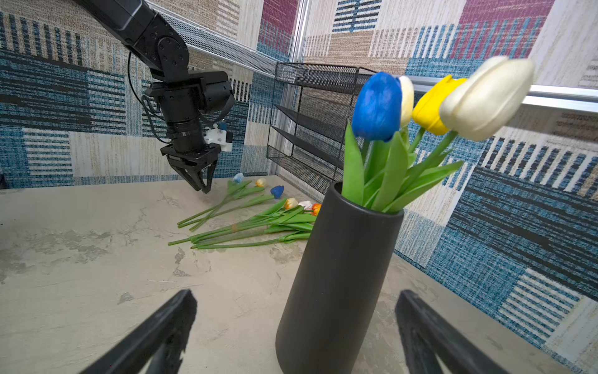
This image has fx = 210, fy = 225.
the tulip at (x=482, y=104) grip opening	3.1 cm
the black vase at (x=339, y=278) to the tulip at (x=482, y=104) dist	15.4 cm
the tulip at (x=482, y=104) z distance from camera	11.9 cm
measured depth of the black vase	18.7 cm
